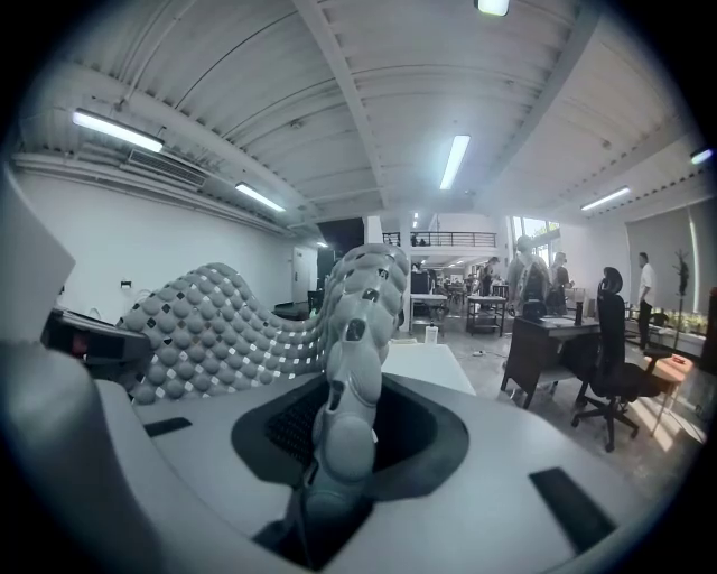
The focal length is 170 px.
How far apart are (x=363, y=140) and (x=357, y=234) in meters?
2.746

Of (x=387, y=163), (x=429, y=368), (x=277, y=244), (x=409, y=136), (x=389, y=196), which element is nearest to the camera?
(x=429, y=368)

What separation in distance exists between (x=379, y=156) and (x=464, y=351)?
3199mm

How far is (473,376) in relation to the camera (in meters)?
1.600

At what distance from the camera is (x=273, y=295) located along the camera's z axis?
4.611m

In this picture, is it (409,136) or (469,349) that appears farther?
(469,349)

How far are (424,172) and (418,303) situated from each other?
2.635m

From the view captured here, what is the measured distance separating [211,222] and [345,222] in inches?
124.72

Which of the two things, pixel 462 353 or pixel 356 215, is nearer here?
pixel 462 353

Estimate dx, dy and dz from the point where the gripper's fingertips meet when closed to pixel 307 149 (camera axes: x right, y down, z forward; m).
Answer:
(-0.668, -1.980, 1.762)

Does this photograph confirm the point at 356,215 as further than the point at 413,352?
Yes

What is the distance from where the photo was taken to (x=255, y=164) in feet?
6.324

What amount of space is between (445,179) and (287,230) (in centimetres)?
402.0

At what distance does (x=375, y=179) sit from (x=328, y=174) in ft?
2.613

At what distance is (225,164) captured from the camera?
1810 millimetres

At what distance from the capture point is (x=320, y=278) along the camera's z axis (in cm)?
419.4

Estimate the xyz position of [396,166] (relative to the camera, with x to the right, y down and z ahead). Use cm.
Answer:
(61.5, -194.9, 227.1)

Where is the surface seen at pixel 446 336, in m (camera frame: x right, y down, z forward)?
(1.750, 0.909, 3.014)

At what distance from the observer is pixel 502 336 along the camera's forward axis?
2.645m

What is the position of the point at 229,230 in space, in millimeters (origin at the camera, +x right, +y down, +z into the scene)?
(-2851, -1342, 3128)

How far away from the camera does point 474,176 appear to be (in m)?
2.210

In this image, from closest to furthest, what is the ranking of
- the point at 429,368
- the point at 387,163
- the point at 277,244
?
the point at 429,368, the point at 387,163, the point at 277,244

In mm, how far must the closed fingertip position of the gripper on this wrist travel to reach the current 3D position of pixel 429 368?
946

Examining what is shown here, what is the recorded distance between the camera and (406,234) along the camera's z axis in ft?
11.474

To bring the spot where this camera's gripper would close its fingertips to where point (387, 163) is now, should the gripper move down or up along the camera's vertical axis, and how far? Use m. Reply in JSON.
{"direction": "up", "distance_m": 2.000}

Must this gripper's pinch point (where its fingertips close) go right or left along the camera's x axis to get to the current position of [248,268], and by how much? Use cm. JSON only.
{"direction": "left", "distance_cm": 267.1}

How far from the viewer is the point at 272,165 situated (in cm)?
209.9
